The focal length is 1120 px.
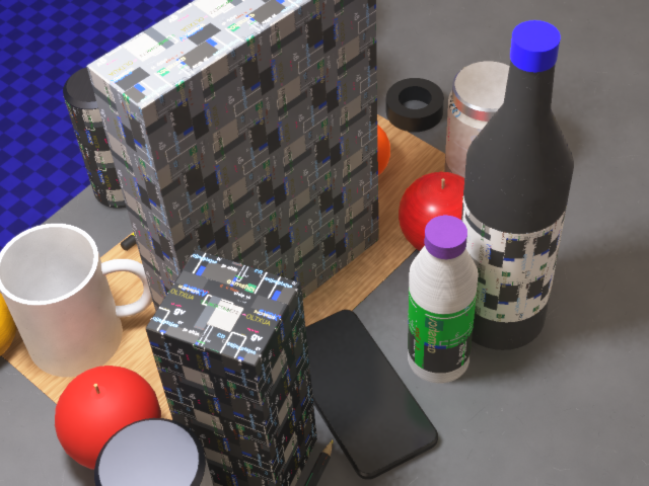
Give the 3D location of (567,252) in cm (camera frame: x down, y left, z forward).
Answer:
(0.8, -21.2, 97.4)

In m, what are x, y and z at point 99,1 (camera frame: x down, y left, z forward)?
(-0.510, 0.473, 2.359)

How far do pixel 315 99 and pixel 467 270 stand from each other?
16.5cm

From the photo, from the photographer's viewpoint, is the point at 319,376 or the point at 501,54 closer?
the point at 319,376

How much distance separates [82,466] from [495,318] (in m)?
0.34

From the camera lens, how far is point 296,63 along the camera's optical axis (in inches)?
29.86

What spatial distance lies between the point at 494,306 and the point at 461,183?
0.408ft

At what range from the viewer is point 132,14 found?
232.7cm

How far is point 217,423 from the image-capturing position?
75.5cm

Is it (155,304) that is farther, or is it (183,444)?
(155,304)

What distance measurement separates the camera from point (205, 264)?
2.368 feet

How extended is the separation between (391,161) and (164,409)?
32.5 centimetres

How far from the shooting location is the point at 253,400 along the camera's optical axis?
2.319ft

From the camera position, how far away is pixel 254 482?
2.640 ft

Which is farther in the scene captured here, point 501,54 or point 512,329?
point 501,54

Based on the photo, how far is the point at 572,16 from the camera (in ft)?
3.84

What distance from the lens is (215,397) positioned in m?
0.73

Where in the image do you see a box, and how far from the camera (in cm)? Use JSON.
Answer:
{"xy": [237, 370], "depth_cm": 68.4}

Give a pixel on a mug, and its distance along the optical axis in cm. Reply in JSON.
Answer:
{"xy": [73, 317], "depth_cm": 85.9}
